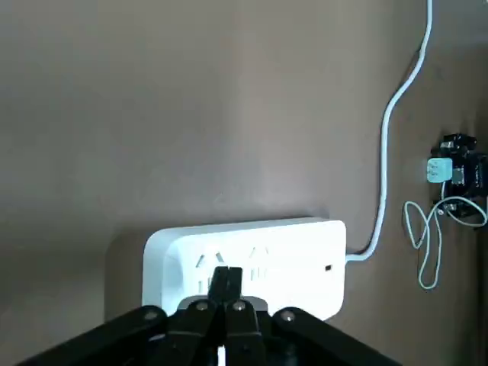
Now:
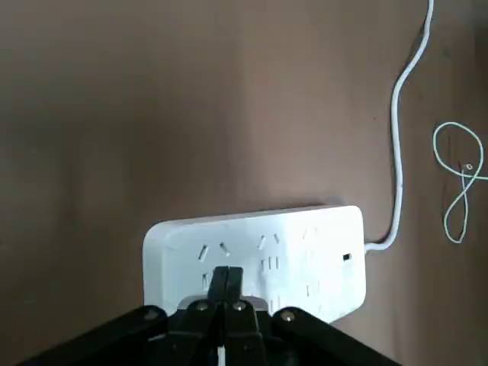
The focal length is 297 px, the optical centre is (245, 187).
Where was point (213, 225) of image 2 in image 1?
[210, 236]
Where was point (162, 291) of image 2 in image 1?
[162, 294]
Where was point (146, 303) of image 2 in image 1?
[144, 304]
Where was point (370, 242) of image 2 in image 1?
[351, 253]
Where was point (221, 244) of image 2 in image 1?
[217, 254]
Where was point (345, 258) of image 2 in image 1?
[326, 269]
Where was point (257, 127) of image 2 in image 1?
[255, 142]
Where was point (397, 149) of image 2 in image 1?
[383, 166]
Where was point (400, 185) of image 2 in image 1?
[383, 200]
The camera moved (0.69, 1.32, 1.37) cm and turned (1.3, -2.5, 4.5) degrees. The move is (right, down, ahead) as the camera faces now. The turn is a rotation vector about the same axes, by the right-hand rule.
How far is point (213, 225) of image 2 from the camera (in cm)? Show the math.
In image 1: (210, 236)
Lens distortion: small
Without the rotation = (210, 236) rotated by (-1.3, 2.5, -4.5) degrees = (227, 245)
Disparity in y = 245 - 225 = 20 px
Pixels from centre = 245 - 187 = 58 px
Depth = (focal length * move down - pixels from centre * move ahead) / disparity = (297 * 1.32 - 58 * 1.37) / 20 = (392.04 - 79.46) / 20 = 312.58 / 20 = 15.6 cm
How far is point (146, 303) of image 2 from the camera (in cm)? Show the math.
In image 1: (144, 304)
Lens distortion: small
Without the rotation = (144, 304) rotated by (-1.3, 2.5, -4.5) degrees = (167, 317)
Disparity in x = 167 - 146 = 21 px
Pixels from centre = 167 - 245 = -78 px
Depth = (focal length * move right - pixels from centre * move ahead) / disparity = (297 * 0.69 - (-78) * 1.37) / 21 = (204.93 - (-106.86)) / 21 = 311.79 / 21 = 14.8 cm
